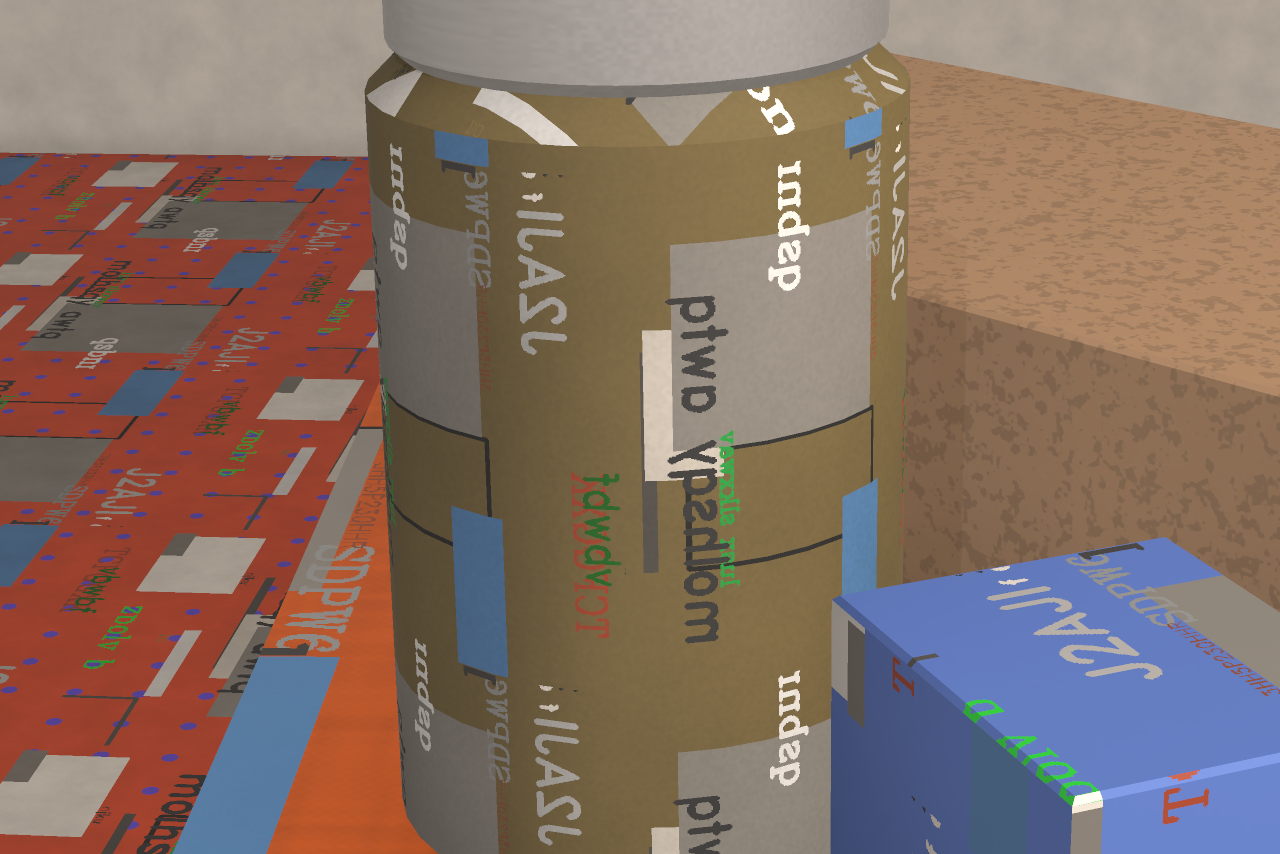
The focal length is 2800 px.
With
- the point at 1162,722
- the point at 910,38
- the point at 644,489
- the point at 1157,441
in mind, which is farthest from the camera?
the point at 910,38

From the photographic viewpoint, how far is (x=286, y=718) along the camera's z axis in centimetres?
45.2

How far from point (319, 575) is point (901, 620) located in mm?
170

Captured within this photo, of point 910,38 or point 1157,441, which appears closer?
point 1157,441

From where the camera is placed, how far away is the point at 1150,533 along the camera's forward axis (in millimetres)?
430

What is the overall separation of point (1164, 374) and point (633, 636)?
0.101 metres

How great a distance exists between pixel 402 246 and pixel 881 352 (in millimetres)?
65

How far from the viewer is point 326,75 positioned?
11.140 feet

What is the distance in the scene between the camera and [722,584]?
1.202 feet

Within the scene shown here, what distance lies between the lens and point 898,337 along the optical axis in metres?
0.380

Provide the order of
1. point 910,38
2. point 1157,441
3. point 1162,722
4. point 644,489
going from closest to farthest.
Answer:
1. point 1162,722
2. point 644,489
3. point 1157,441
4. point 910,38

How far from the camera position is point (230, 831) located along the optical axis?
16.39 inches

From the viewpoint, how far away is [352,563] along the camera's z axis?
0.512 meters

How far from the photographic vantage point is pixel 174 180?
3.336 m

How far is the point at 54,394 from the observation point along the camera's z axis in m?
2.617

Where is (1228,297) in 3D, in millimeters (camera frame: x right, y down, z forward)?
(94, -21, 448)

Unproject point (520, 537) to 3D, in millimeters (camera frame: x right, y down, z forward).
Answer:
(-16, 14, 367)

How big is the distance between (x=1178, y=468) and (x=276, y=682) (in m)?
0.152

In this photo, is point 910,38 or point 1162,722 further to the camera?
point 910,38

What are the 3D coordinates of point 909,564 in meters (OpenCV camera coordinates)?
(0.045, 0.023, 0.470)

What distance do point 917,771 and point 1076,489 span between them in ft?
0.316

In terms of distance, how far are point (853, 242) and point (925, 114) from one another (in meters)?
0.209
